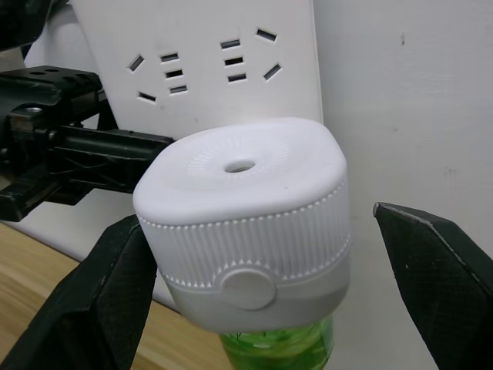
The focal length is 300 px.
Which of the white cap and the green liquid bottle is the camera farther from?
[1] the green liquid bottle [2] the white cap
[1] the green liquid bottle
I'd like to know the width of the white cap.
[1] 5.0 centimetres [2] 2.4 centimetres
[1] 5.0 centimetres
Measure the green liquid bottle at pixel (x=250, y=347) to the white cap at pixel (x=242, y=204), straight line.
[1] 4.2 centimetres [2] 2.9 centimetres [3] 6.2 centimetres
[3] 6.2 centimetres
